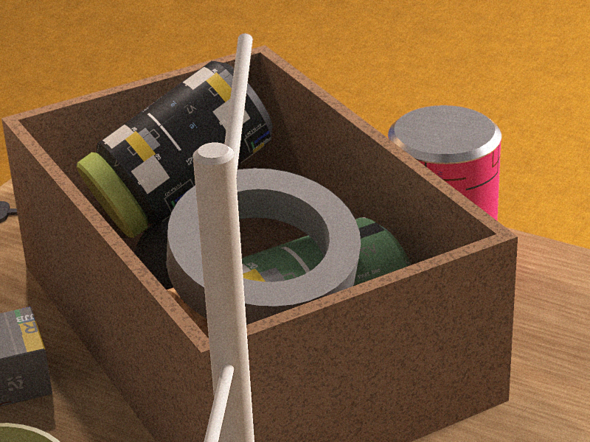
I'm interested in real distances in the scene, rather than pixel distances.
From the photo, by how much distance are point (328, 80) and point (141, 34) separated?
17.31 inches

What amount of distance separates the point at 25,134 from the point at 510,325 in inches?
13.28

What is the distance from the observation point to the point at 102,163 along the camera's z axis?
904 millimetres

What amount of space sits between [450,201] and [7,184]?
0.41 m

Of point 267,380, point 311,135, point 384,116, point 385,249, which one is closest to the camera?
point 267,380

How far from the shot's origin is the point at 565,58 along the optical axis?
274.8 cm

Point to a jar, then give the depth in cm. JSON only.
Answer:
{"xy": [165, 146], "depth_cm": 90.3}

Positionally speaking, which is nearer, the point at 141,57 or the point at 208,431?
the point at 208,431

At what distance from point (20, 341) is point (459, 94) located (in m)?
1.84

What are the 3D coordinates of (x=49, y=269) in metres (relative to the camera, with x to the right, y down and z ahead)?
(-0.164, 0.033, 0.961)

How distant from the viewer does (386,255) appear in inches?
34.10

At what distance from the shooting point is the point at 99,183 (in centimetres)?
89.8

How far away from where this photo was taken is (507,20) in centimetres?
290.4

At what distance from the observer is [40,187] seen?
0.92 m

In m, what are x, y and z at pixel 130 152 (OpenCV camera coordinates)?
(-0.104, -0.043, 0.901)

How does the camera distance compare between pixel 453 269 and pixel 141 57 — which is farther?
pixel 141 57

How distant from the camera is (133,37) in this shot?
9.522 feet

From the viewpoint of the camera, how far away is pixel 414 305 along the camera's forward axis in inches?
31.30
